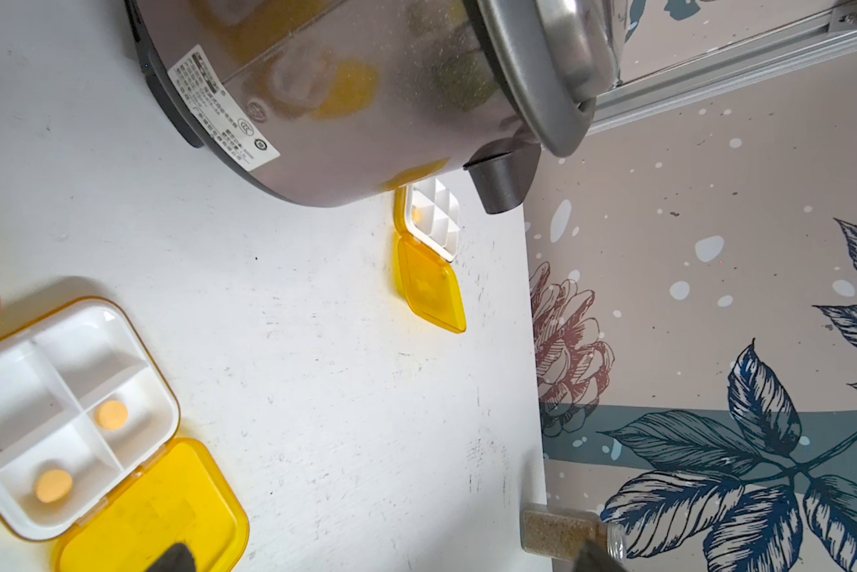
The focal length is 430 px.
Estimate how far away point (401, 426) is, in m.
0.366
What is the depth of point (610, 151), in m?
0.675
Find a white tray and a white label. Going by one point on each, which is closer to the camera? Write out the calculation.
White tray: pixel (7, 407), depth ≈ 16.0 cm
White label: pixel (213, 106), depth ≈ 18.5 cm
Comparison: 16.0 < 18.5
Answer: white tray
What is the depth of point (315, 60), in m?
0.157
